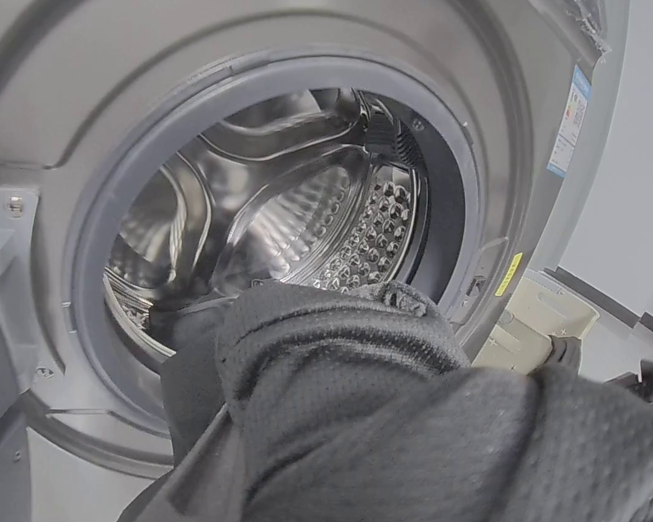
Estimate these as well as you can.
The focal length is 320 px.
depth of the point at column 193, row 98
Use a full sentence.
The point at column 193, row 98 is at a depth of 12.4 cm.
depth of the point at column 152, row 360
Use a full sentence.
The point at column 152, row 360 is at a depth of 24.8 cm.
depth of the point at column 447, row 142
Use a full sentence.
The point at column 447, row 142 is at a depth of 20.9 cm.
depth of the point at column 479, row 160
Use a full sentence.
The point at column 479, row 160 is at a depth of 24.7 cm.
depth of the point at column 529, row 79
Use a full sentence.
The point at column 529, row 79 is at a depth of 22.0 cm.
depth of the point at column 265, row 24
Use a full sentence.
The point at column 265, row 24 is at a depth of 12.6 cm.
